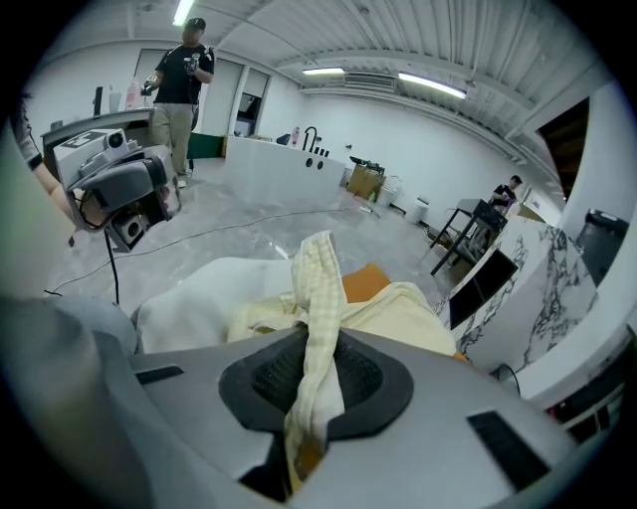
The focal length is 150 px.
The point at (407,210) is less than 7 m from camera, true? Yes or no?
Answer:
Yes
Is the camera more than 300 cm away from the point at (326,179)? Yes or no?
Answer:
No
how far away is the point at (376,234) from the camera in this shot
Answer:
169 cm from the camera.
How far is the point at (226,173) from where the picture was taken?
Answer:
Approximately 146 cm.
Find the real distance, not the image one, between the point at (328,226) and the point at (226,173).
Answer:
Roughly 136 cm in a straight line.
